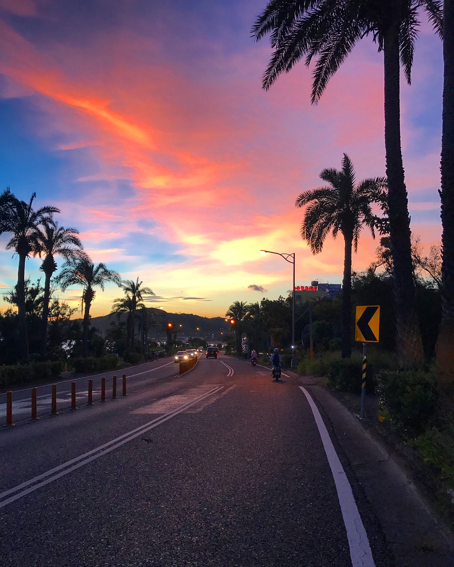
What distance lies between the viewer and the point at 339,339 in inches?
2090

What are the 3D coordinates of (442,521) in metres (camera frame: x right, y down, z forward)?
(2.18, 2.41, 5.09)

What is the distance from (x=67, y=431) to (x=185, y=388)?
1217cm

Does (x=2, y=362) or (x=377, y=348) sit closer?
(x=377, y=348)

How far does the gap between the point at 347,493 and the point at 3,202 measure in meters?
31.6

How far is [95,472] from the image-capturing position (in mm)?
7336

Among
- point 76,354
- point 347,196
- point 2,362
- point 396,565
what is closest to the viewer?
point 396,565

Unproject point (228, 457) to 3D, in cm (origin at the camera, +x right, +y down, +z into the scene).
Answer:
(2, 284, 818)

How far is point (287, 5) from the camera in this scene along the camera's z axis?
47.4 feet

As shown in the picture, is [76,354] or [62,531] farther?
[76,354]

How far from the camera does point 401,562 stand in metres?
4.31

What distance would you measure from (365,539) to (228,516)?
4.79 feet

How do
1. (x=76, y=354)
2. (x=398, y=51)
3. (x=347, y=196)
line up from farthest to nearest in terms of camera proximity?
1. (x=76, y=354)
2. (x=347, y=196)
3. (x=398, y=51)

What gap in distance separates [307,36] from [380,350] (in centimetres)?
1838

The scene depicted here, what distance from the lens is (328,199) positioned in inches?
1103

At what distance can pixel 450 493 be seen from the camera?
17.8ft

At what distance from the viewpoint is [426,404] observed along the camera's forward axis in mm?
8508

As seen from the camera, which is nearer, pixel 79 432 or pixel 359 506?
pixel 359 506

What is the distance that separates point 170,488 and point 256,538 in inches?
75.9

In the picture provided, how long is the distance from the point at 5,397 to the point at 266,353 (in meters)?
60.4

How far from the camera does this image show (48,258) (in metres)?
38.9

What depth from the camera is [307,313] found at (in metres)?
78.1

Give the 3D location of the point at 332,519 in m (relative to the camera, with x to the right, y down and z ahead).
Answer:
(1.11, 2.49, 5.30)
